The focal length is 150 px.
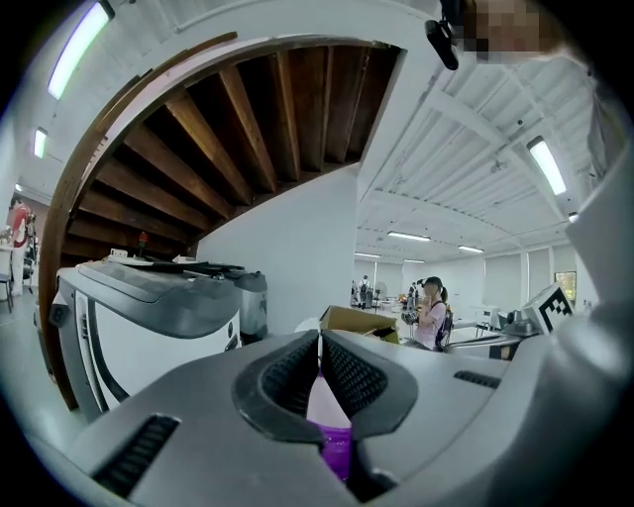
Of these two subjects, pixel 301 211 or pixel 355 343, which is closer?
pixel 355 343

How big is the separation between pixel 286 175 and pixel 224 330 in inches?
56.73

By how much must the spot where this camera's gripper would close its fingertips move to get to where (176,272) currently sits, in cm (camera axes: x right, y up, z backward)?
(-43.6, 0.3, -25.1)

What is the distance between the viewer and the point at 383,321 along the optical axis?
1014 millimetres

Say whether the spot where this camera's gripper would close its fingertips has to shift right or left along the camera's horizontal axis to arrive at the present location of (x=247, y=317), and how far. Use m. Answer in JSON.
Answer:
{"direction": "left", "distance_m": 0.463}

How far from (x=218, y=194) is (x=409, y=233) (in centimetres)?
399.5

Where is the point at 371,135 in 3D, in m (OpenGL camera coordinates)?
(0.517, 1.127, -1.113)

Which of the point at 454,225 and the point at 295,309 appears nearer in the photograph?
the point at 295,309

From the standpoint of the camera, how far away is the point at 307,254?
1.456 metres

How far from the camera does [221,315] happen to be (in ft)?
1.247

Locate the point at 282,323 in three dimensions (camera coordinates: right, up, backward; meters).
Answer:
(-0.323, -0.653, -1.368)

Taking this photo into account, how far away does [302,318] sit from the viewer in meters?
1.395

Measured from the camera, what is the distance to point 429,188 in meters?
1.881

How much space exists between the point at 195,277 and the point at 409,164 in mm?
2311

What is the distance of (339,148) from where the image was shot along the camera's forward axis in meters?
1.295

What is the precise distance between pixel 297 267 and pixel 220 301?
3.441 feet

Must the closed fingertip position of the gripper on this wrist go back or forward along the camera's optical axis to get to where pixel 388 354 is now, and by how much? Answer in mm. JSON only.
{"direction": "back", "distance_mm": 47}

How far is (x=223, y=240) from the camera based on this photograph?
1.403m

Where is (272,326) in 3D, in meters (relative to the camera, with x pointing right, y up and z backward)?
(-0.421, -0.684, -1.355)

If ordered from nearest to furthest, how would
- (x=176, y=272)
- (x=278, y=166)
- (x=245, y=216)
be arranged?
(x=176, y=272), (x=278, y=166), (x=245, y=216)

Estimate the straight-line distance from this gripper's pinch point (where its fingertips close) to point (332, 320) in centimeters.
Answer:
98.1

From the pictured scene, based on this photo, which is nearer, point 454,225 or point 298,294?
point 298,294

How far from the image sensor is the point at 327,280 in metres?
1.462

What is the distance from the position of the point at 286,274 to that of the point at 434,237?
4090mm

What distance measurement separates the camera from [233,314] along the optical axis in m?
0.475

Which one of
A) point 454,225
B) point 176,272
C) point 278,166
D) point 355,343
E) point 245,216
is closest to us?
point 355,343

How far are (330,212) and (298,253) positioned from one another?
1.797 ft
